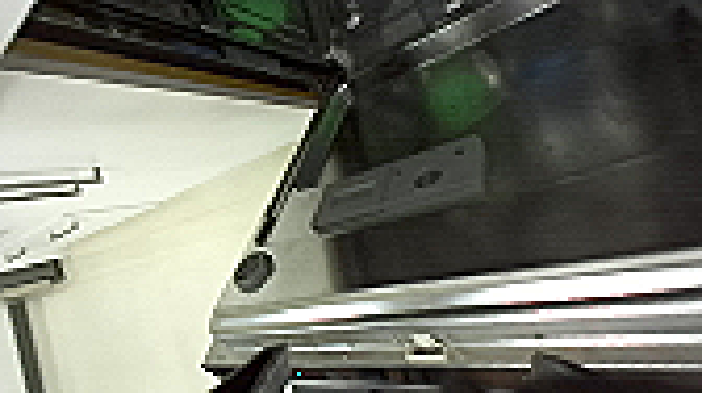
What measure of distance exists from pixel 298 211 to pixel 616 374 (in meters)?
0.390

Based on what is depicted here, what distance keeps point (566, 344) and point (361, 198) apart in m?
0.252

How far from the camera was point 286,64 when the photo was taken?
764 millimetres

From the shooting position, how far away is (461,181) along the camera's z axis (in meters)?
0.353

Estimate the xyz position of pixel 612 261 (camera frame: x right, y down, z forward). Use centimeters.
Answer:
(15.0, 3.7, 21.5)

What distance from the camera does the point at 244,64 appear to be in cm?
66.2

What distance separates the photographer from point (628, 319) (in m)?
0.209

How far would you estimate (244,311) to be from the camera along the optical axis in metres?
0.401

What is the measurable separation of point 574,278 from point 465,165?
168mm

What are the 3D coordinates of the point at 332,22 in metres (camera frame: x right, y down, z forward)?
(-0.040, -0.392, 0.852)

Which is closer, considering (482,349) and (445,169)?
(482,349)

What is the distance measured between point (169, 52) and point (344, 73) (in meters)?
0.409

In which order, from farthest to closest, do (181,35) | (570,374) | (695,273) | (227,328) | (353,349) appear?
(181,35), (227,328), (353,349), (695,273), (570,374)

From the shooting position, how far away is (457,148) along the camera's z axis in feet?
1.316

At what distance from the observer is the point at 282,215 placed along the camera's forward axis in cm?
55.5

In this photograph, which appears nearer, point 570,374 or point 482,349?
point 570,374

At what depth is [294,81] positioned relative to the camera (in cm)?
77.3

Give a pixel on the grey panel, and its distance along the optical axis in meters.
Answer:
[399, 186], 0.405 meters
